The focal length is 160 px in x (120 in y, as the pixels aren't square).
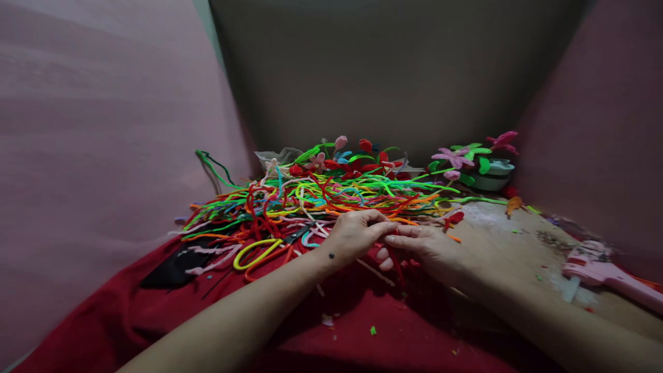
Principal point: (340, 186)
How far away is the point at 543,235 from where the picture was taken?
0.990ft

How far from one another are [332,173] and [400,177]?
0.638 ft

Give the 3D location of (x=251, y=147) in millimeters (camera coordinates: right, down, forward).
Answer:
(-291, -169, 539)

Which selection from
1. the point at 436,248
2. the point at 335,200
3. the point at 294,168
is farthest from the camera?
the point at 294,168

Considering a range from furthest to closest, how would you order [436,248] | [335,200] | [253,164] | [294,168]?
[253,164], [294,168], [335,200], [436,248]

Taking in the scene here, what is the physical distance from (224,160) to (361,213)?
0.42m

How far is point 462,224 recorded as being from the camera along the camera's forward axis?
332 mm

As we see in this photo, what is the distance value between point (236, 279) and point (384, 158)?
0.44 metres

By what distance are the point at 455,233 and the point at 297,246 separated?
11.76 inches

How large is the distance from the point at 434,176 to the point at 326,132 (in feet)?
1.40

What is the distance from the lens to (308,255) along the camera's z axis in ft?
0.65

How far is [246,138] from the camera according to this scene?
0.52 m

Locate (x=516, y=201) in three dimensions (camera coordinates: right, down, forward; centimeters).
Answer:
(41.4, 5.0, 38.6)

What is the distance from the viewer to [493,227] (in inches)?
12.79

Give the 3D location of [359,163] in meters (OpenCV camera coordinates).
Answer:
(0.053, -0.083, 0.454)

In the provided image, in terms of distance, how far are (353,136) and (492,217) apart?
499 millimetres

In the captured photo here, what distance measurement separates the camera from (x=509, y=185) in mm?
421

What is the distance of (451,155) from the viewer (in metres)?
0.41

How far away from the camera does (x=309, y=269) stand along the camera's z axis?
7.19 inches

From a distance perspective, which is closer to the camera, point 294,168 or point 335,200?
point 335,200

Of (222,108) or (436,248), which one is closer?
(436,248)

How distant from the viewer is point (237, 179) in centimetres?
47.8

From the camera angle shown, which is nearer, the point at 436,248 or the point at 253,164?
the point at 436,248
